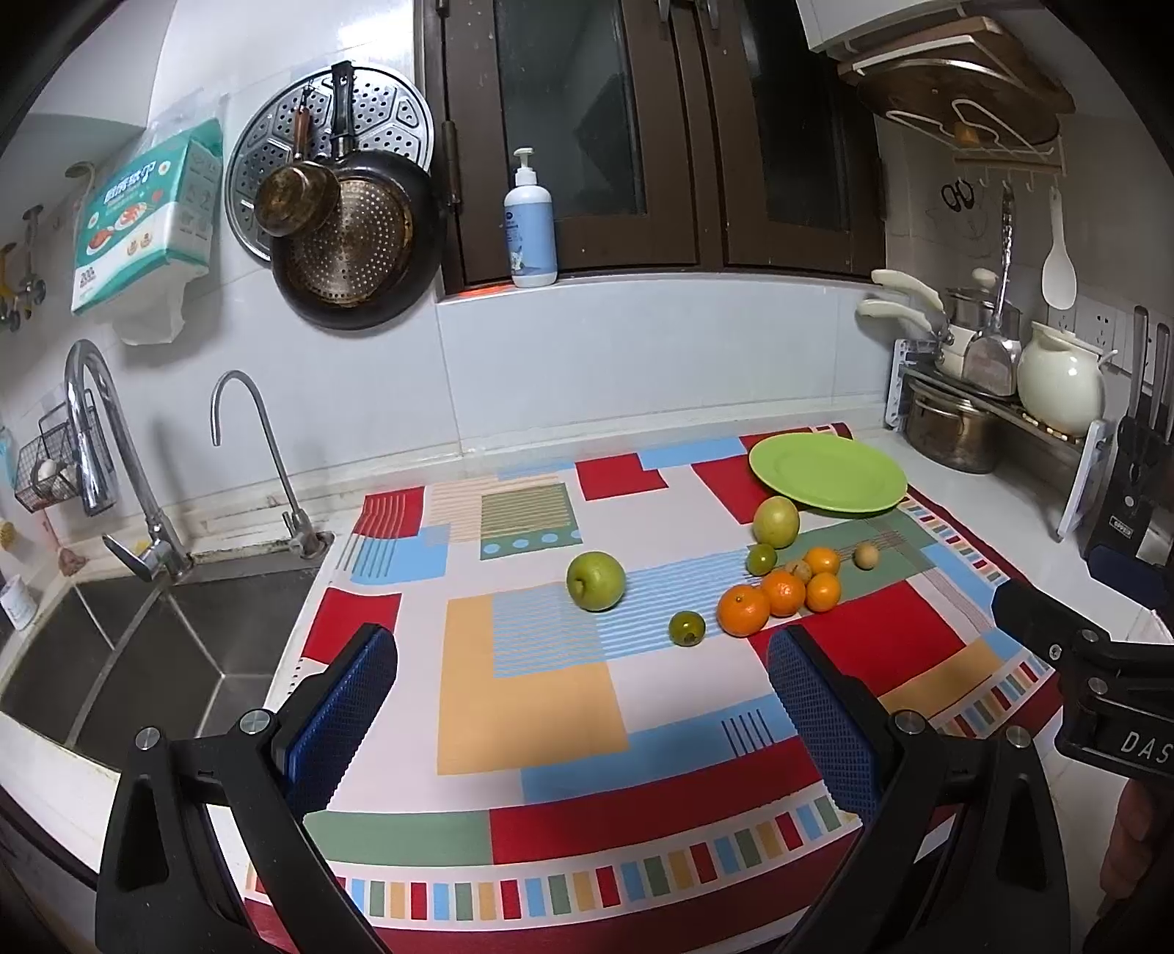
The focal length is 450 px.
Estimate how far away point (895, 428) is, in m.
0.662
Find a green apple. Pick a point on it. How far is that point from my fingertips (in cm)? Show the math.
Where the fingertips would meet: pixel (581, 615), depth ≈ 13.1 cm
Green apple: pixel (596, 581), depth ≈ 35.5 cm
Forward = object depth - fingertip depth = 35.5 - 13.1 = 22.4 cm
Right of the fingertips ≈ 1.2 cm
Down from the fingertips ≈ 3.1 cm
Distance = sqrt(forward^2 + right^2 + down^2) = sqrt(22.4^2 + 1.2^2 + 3.1^2) = 22.6 cm
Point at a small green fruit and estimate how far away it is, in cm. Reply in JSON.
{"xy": [760, 561], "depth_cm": 38.2}
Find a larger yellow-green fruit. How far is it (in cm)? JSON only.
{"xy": [776, 518], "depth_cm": 40.7}
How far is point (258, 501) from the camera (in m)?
0.552
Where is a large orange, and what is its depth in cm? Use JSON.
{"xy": [743, 607], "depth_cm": 31.7}
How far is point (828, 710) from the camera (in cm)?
7.5
